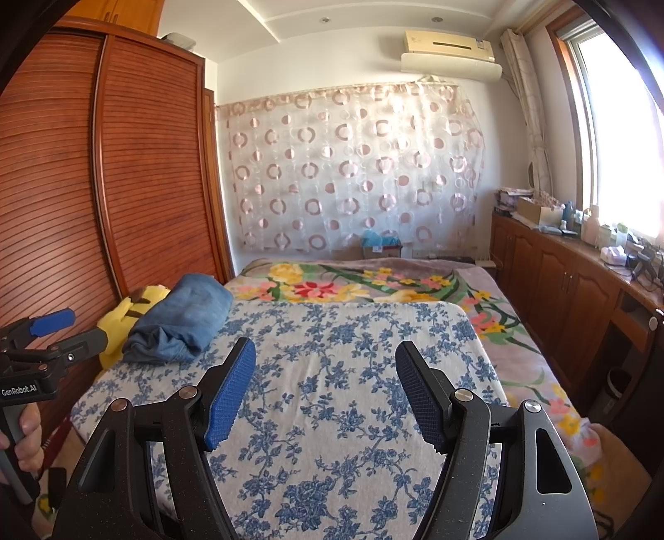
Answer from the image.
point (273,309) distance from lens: 0.56 m
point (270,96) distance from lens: 1.83 m
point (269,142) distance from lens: 1.99 m
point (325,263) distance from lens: 1.53 m
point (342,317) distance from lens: 0.50 m
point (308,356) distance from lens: 0.40 m
